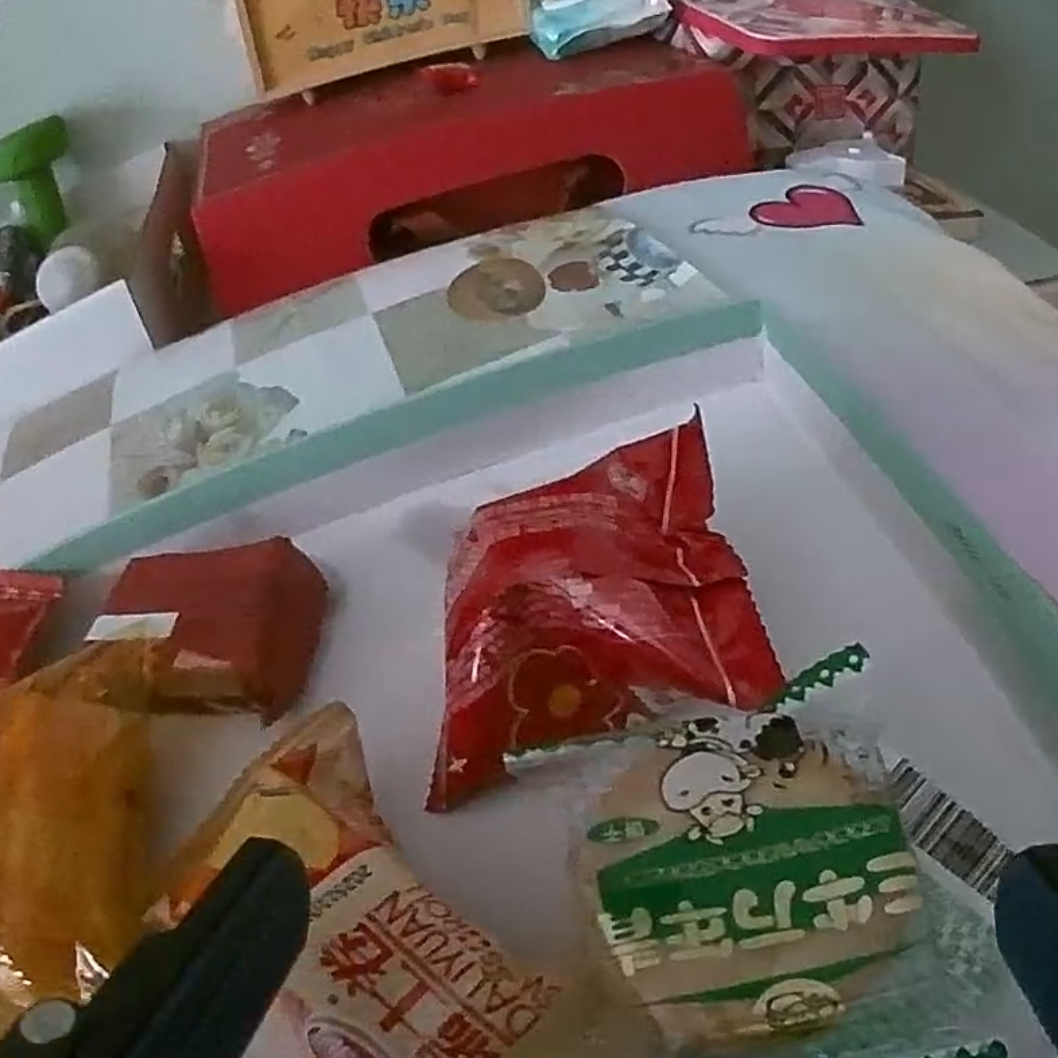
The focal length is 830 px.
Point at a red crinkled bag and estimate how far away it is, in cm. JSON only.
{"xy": [590, 624], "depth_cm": 15.5}
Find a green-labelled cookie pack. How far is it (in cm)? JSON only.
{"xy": [751, 891], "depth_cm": 10.9}
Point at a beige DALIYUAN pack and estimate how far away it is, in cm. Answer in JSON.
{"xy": [415, 1026], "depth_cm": 11.0}
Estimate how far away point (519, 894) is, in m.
0.164
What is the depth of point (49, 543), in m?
0.256
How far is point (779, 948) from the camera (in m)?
0.104
